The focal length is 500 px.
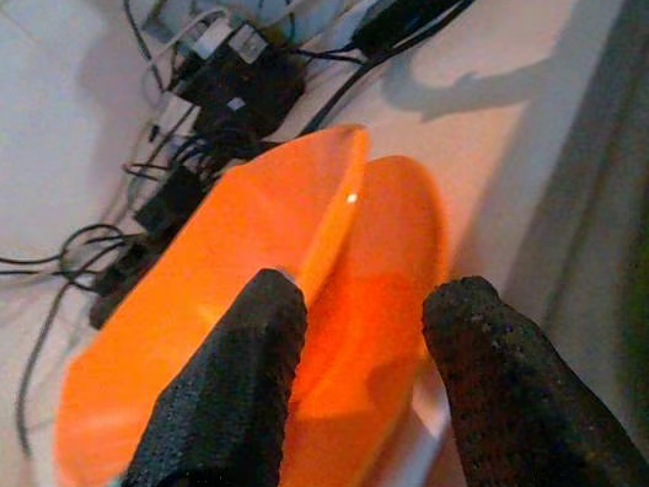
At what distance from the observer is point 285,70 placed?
613 millimetres

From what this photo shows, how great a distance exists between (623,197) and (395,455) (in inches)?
4.73

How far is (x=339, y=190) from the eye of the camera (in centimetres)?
16.9

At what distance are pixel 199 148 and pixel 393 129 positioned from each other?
10.37 inches

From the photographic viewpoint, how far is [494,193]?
219mm

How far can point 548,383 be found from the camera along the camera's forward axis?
0.216 feet

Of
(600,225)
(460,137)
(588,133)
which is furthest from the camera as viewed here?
(460,137)

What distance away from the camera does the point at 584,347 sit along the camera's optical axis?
14.4cm

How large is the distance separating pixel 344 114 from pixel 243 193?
0.19m

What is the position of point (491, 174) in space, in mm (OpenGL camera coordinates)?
(78, 32, -231)

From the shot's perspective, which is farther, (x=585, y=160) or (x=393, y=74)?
(x=393, y=74)

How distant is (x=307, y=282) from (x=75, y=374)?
186mm

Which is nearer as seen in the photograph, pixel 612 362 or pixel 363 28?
pixel 612 362

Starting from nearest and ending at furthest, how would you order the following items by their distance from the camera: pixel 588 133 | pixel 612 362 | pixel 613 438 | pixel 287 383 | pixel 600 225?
pixel 613 438 < pixel 287 383 < pixel 612 362 < pixel 600 225 < pixel 588 133

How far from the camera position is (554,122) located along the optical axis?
0.742 feet

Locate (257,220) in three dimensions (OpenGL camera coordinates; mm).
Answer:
(-38, 13, -284)

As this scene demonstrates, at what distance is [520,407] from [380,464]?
0.10 meters

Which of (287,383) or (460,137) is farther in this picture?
(460,137)

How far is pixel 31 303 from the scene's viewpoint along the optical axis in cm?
64.6

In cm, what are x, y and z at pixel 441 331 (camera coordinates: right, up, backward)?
(2.3, -1.7, -9.5)

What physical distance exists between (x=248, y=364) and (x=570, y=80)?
0.23 meters

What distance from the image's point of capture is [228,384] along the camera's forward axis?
0.216ft

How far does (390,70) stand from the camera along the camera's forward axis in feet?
1.44
